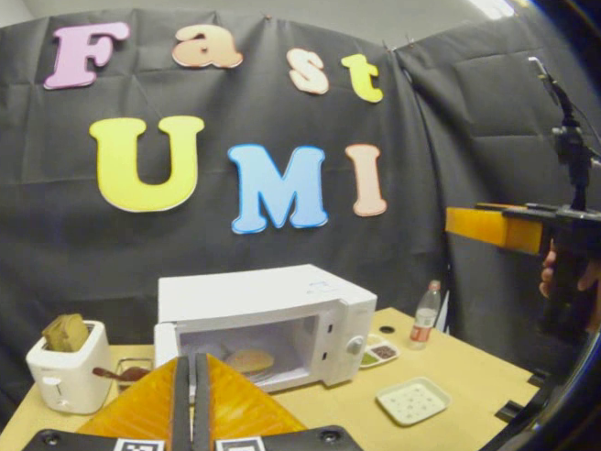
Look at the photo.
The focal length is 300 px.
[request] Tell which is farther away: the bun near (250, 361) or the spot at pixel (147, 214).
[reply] the spot at pixel (147, 214)
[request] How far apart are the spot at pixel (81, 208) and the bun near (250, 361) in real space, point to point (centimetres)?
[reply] 65.4cm
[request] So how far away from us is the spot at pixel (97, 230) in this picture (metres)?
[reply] 0.669m
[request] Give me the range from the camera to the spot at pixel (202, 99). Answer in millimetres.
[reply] 833mm
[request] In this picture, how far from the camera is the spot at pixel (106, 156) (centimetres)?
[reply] 68.3cm
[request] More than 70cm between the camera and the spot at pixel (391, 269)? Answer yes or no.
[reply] yes
